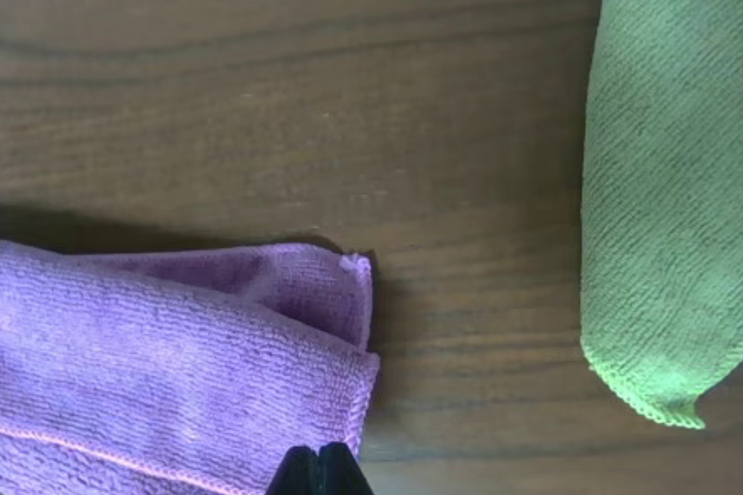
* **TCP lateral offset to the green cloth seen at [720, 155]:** 11.8 cm to the right
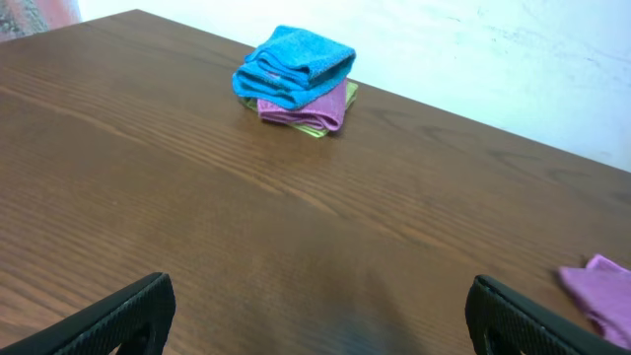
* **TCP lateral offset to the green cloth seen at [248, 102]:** 9.3 cm to the left
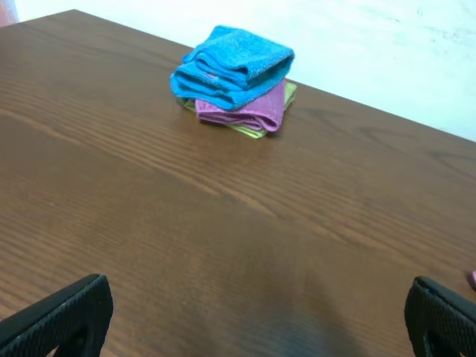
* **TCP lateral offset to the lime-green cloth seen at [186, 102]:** 9.3 cm to the left
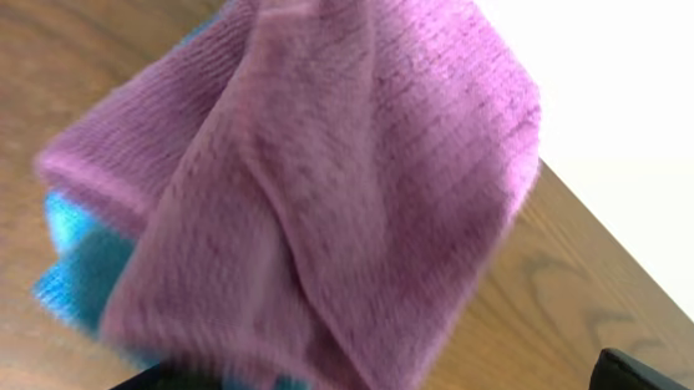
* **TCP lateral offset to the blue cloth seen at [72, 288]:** 7.2 cm to the left
